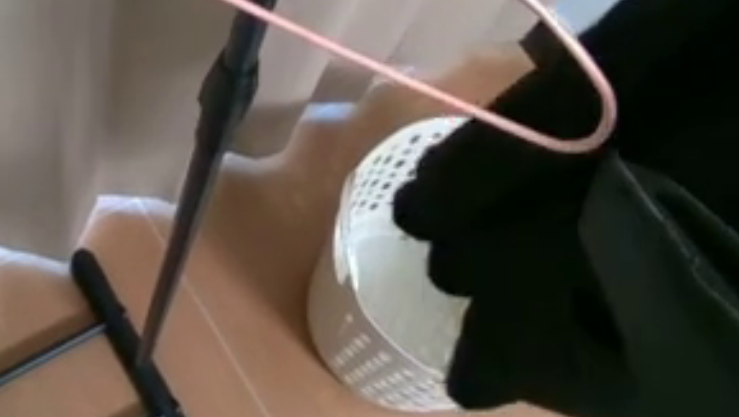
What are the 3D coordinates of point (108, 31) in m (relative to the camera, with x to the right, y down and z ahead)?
(-0.274, -0.187, 0.857)

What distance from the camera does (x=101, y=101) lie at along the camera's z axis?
965mm

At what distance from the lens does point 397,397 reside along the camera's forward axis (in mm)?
1169

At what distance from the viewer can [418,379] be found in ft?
3.44

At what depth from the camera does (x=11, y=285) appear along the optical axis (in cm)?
119.2

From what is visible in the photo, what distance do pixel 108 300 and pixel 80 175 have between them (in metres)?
0.26

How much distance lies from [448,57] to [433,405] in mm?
650

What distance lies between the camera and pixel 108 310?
3.924 feet

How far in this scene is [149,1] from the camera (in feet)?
2.74

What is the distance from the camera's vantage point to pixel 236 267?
1.32 metres

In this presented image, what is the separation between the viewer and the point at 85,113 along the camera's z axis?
895mm

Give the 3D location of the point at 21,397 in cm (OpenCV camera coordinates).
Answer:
(-49.6, 27.2, 113.0)

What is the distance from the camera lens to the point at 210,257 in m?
1.31

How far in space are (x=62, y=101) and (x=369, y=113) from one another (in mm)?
778

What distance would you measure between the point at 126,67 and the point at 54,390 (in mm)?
503

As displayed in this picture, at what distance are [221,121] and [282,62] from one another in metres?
0.63

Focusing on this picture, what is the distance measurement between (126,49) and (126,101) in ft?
0.37

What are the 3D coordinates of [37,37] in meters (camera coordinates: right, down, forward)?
(-0.289, -0.151, 0.699)
